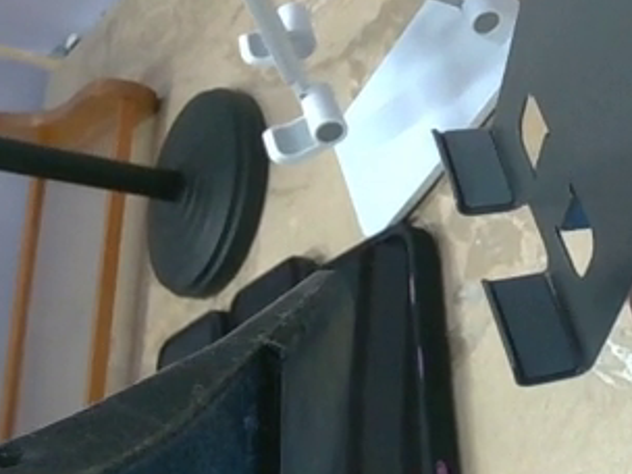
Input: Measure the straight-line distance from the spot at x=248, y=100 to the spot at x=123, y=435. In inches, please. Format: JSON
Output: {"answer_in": 16.0}
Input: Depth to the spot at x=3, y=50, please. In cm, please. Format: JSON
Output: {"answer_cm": 85.7}
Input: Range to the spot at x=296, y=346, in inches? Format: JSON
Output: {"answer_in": 4.6}
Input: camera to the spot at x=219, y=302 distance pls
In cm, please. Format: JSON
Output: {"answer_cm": 48.4}
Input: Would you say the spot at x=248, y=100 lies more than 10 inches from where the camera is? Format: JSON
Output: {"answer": true}
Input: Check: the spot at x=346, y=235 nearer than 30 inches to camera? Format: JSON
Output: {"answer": true}
